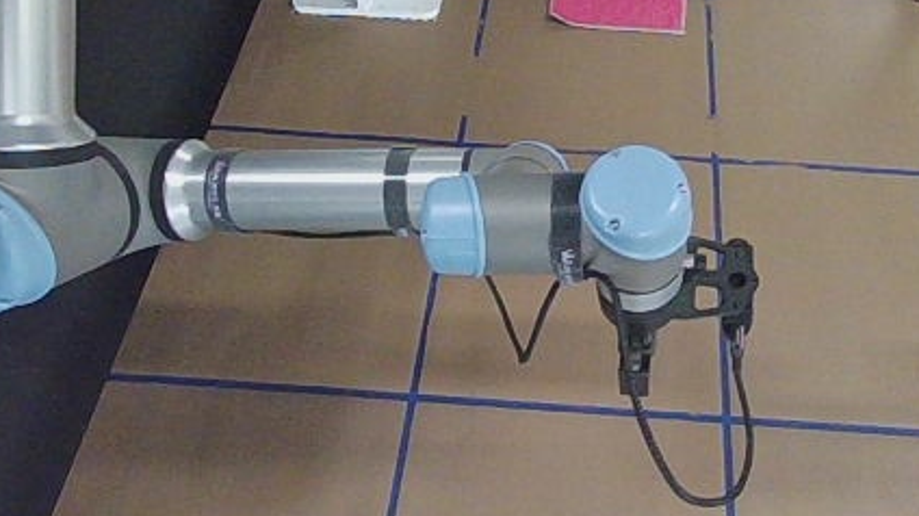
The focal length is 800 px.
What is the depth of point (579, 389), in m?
1.027
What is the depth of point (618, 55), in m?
1.357
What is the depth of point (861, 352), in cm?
105.9
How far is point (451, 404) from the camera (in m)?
1.015
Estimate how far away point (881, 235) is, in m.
1.160
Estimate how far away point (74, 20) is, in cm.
59.3
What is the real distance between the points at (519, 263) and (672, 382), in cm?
53.0
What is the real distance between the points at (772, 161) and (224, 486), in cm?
87.2
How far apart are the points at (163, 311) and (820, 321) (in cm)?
89.1
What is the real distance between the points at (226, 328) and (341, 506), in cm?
29.4
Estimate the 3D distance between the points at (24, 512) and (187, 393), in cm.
26.8
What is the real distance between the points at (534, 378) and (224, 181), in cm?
48.9
